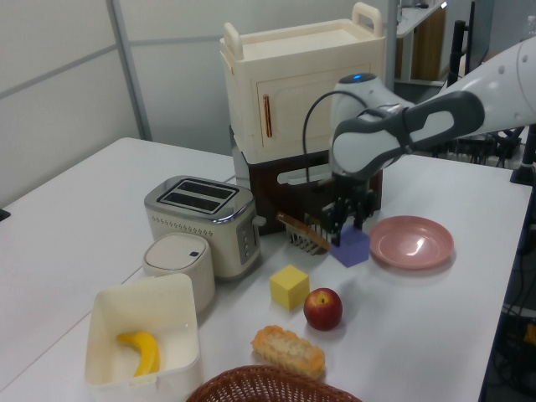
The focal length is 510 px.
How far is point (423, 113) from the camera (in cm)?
71.8
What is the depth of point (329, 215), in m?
1.009
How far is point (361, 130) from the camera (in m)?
0.793
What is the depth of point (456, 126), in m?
0.695
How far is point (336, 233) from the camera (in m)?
1.052
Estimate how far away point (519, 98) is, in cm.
65.3
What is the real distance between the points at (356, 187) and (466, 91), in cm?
33.7
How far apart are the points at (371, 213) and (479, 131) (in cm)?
40.4
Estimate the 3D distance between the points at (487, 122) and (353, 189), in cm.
33.6
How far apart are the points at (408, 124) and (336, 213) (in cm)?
35.1
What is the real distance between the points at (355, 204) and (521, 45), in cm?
45.5
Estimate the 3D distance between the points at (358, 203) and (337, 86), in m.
0.251
